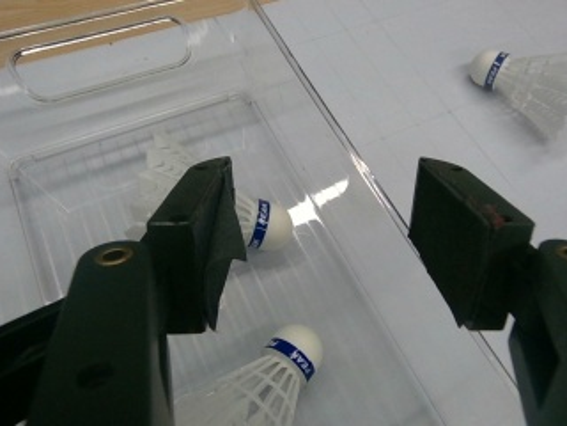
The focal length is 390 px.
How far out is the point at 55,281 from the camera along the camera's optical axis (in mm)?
206

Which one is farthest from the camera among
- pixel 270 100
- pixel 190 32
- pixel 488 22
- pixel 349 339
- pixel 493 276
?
pixel 488 22

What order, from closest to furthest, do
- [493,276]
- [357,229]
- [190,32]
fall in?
[493,276] < [357,229] < [190,32]

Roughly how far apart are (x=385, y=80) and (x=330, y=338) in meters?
0.191

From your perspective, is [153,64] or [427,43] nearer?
[153,64]

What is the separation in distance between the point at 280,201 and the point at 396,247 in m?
0.074

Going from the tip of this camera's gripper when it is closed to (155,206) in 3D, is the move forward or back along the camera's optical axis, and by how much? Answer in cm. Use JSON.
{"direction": "forward", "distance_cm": 5.7}

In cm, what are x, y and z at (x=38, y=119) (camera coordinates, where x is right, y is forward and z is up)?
(-15.4, 24.9, 5.8)

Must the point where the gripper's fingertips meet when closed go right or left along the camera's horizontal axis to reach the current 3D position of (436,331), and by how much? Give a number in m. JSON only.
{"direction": "right", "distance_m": 0.073}

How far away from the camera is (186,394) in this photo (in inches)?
7.02

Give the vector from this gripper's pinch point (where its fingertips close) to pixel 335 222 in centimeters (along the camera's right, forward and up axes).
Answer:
(2.1, 12.3, -1.0)

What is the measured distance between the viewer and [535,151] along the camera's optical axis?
0.263 metres

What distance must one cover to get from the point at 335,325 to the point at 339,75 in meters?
0.181

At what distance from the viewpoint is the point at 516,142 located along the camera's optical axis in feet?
0.870

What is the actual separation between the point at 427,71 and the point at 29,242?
288 mm

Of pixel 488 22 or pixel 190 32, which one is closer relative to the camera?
pixel 190 32

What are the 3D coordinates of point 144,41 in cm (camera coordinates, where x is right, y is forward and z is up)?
(-10.1, 28.5, 12.4)

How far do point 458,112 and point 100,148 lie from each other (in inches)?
9.64

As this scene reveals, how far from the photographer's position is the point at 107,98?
0.851ft

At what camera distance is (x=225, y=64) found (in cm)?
28.0

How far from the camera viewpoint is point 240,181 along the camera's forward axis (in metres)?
0.238

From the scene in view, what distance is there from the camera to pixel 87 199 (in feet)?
0.745

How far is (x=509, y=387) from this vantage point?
193 millimetres

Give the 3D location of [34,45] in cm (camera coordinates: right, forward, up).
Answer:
(-17.3, 27.6, 11.7)

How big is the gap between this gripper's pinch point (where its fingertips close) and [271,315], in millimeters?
114

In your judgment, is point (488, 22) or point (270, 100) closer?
point (270, 100)

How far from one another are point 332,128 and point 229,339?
11.6cm
